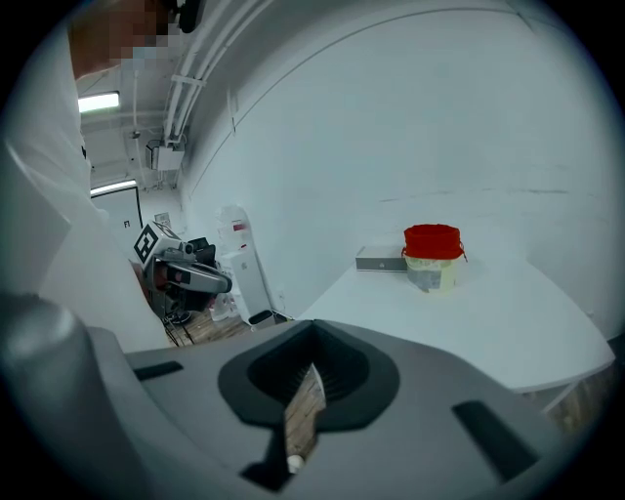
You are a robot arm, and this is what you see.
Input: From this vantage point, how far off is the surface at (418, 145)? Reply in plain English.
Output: Maybe 0.474m.
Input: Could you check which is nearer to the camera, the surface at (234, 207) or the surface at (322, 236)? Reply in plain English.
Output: It looks like the surface at (322, 236) is nearer.
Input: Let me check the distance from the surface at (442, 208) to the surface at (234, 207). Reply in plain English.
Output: Roughly 1.529m in a straight line.
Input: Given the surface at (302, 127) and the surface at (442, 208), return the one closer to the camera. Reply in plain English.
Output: The surface at (442, 208) sits closer.
